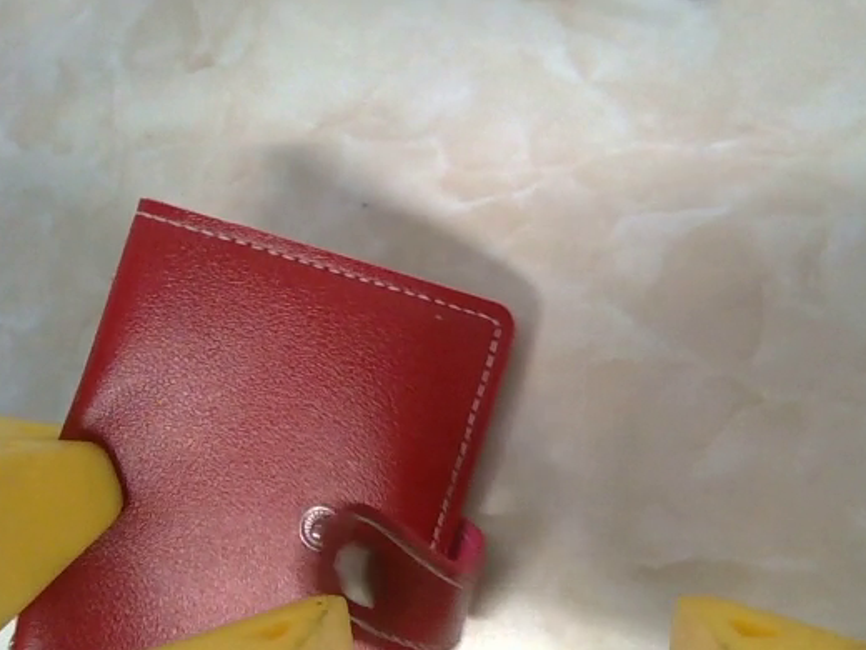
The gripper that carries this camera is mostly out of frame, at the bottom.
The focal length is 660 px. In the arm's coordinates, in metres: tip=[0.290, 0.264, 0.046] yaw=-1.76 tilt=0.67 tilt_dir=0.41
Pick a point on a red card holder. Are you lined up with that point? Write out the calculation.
Red card holder: at (287, 397)
Spot straight below the gripper: (585, 580)
Gap right in the picture ≈ -0.050 m
Gap up in the picture ≈ 0.035 m
Picture right, in the arm's axes = (cos(yaw), sin(yaw)) = (cos(-1.76), sin(-1.76)) = (-0.188, -0.982)
Picture up, in the arm's axes = (-sin(yaw), cos(yaw)) = (0.982, -0.188)
Move = gap right * picture right + gap up * picture up = -0.050 * (-0.188, -0.982) + 0.035 * (0.982, -0.188) = (0.044, 0.043) m
New position = tip + move = (0.290, 0.264) + (0.044, 0.043) = (0.334, 0.307) m
Distance to move = sqrt(0.044^2 + 0.043^2) = 0.062 m
Lined up (within 0.02 m)? 0.062 >= 0.02, so no
